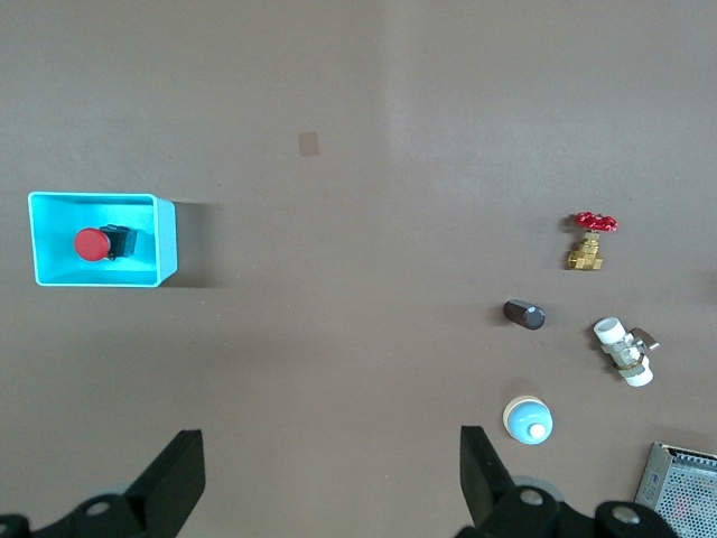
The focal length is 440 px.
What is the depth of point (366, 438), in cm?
61.5
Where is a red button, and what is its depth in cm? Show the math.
Position in the image: (91, 241)
Endpoints: (79, 232), (104, 257)
Apparent size = sqrt((104 - 79)**2 + (257 - 232)**2) = 35 px
True size ~ 3.9 cm
Depth = focal length * true size / apparent size = 440 * 3.9 / 35 = 49.0 cm
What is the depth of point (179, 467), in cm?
13.0
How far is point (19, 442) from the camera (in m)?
0.604
